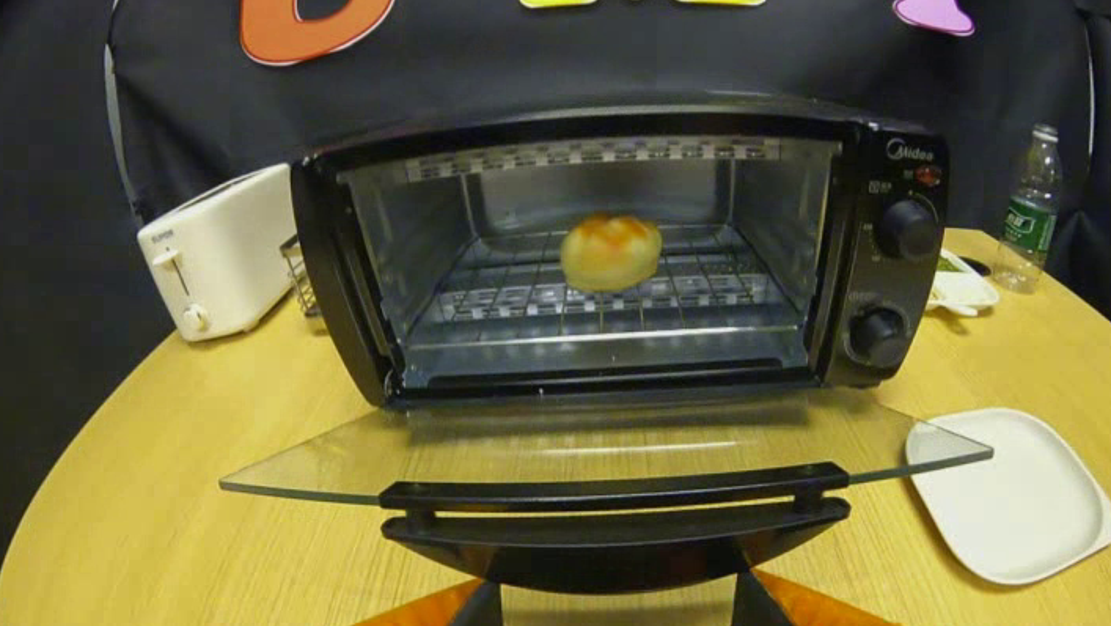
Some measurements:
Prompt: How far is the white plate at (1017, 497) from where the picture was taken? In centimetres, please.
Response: about 20.5 centimetres

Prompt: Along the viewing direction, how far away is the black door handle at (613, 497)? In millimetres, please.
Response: about 116 millimetres

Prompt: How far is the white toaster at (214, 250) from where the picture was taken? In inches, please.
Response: about 13.3 inches

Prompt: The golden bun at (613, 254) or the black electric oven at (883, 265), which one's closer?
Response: the black electric oven

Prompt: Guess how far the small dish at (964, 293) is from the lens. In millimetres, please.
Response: about 366 millimetres

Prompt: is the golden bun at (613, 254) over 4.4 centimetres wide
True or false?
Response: true

